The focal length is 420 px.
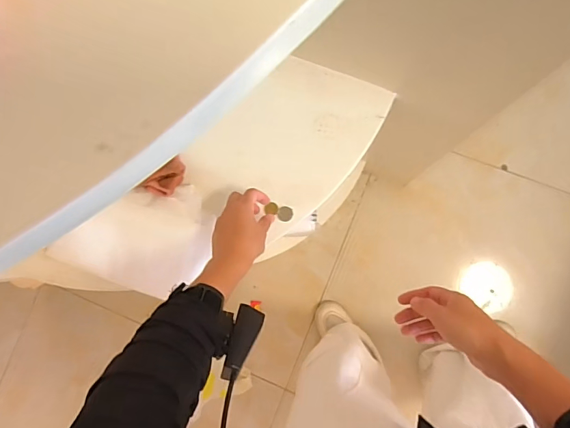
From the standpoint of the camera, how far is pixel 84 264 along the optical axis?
2.033ft

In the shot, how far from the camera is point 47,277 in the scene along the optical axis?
0.639 metres

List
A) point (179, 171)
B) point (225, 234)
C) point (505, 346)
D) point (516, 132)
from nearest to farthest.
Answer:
1. point (505, 346)
2. point (225, 234)
3. point (179, 171)
4. point (516, 132)

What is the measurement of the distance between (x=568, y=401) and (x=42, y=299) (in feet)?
4.370

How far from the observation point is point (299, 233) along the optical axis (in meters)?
1.035

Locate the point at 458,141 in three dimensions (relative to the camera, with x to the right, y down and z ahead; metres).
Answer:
(0.469, -0.195, 1.144)

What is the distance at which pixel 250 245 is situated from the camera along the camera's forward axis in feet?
1.643

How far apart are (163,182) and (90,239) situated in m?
0.133

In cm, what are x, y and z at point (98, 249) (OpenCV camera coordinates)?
(-26.3, 5.0, 59.6)

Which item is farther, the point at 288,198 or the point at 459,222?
the point at 459,222

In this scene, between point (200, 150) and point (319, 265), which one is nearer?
point (200, 150)

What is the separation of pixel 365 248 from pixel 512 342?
82.9 cm

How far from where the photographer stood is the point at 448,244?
120.5cm

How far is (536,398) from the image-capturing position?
34.2 cm

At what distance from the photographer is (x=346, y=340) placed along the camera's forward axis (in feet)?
2.511

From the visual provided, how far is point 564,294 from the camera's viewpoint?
1.213 meters

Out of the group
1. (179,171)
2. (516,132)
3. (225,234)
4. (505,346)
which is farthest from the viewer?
(516,132)

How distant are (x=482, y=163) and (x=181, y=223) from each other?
0.913 meters

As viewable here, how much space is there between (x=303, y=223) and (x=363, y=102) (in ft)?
1.493

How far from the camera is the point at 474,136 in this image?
1.146 m

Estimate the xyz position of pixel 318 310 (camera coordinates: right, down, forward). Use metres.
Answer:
(0.094, 0.268, 1.177)
